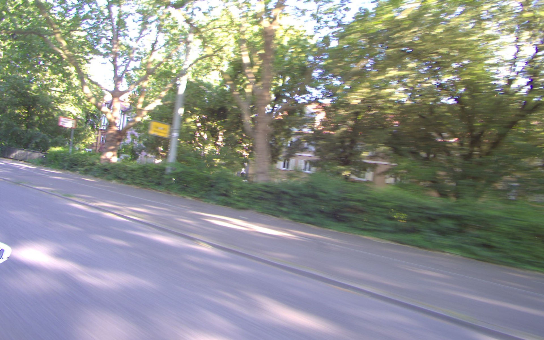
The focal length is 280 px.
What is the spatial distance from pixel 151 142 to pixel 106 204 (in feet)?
57.4

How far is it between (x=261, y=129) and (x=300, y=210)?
3.51 metres

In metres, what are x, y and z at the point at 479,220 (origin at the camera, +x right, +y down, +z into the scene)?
(5.26, 1.05, 7.13)

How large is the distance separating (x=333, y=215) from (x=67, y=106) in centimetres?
3360

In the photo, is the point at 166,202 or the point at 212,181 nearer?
the point at 166,202

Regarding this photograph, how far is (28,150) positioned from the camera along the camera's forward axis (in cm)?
2407

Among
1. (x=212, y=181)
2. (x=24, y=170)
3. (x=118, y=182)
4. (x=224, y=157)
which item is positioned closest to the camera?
(x=212, y=181)

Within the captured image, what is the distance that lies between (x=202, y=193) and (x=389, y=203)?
7.50m

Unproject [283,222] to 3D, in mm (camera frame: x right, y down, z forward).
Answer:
(352, 1438, 9358)

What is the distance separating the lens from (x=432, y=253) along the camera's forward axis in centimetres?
728

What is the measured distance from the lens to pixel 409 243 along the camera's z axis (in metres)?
7.78

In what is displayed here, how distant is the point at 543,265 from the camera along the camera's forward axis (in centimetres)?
644

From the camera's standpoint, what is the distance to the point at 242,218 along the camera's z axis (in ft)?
29.4

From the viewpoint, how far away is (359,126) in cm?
1979

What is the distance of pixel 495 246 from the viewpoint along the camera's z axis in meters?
6.91

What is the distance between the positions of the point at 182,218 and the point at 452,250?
7.40 m

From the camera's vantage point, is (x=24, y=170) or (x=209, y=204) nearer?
(x=209, y=204)

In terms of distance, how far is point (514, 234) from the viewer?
679 cm

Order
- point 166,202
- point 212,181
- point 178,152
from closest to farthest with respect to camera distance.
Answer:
point 166,202, point 212,181, point 178,152

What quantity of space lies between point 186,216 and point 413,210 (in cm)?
657

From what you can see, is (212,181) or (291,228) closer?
(291,228)

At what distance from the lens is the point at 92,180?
15765mm

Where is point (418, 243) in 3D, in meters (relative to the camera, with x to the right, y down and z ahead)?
(4.00, 1.76, 7.73)
